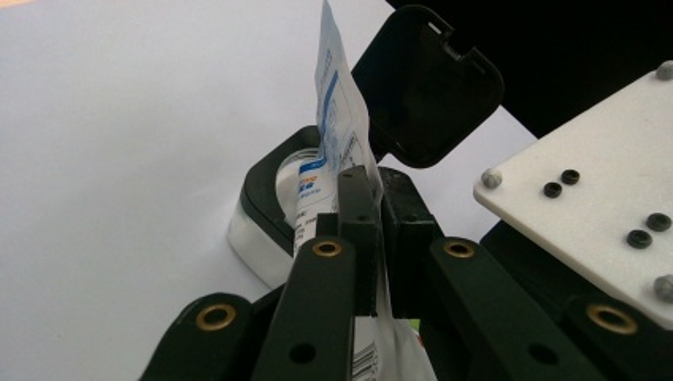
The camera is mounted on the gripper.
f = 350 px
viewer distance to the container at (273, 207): 17.5 centimeters
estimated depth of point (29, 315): 18.2 centimeters
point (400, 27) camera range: 17.7 centimeters
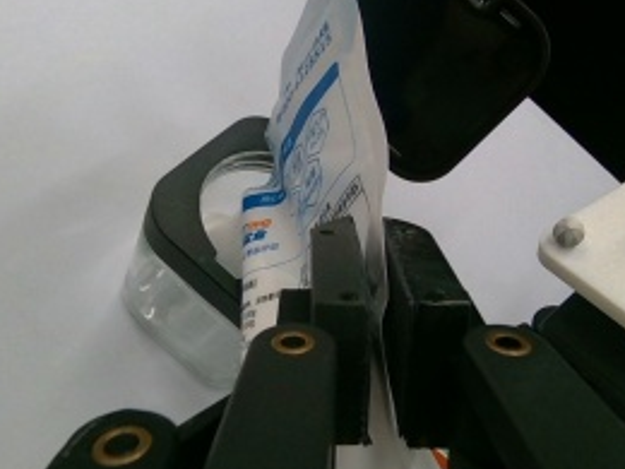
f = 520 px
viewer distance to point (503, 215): 37.4 centimeters
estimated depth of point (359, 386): 8.1 centimeters
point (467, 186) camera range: 37.2 centimeters
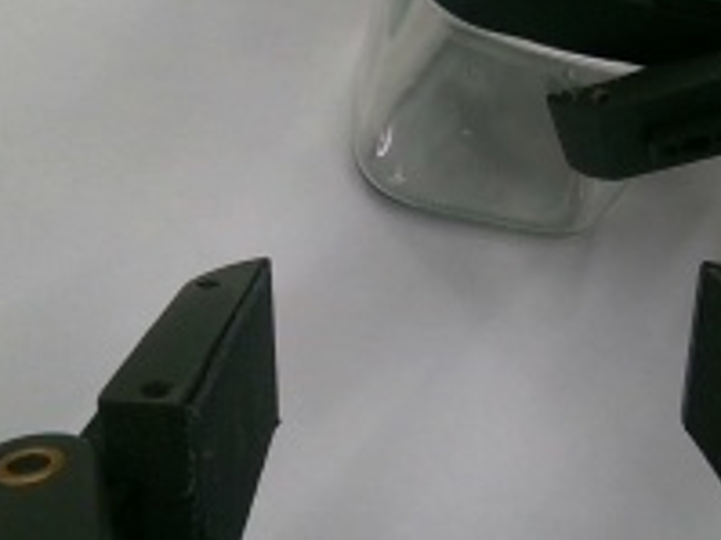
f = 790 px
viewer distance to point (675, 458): 18.5 centimeters
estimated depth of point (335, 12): 24.0 centimeters
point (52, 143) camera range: 19.9 centimeters
